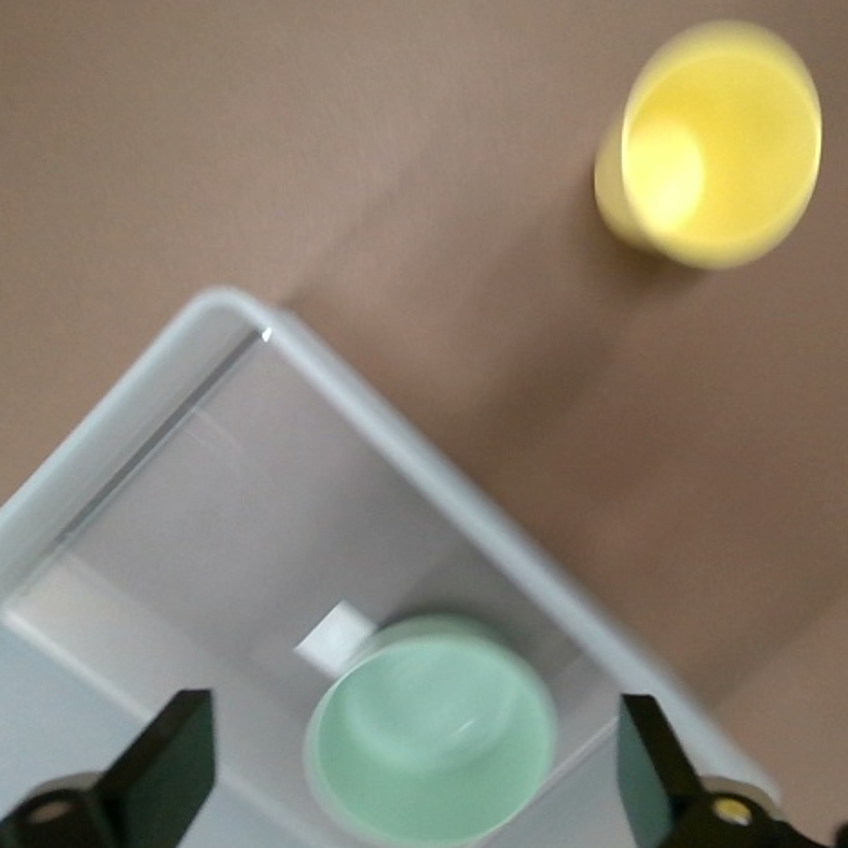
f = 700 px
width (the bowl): 11.6cm
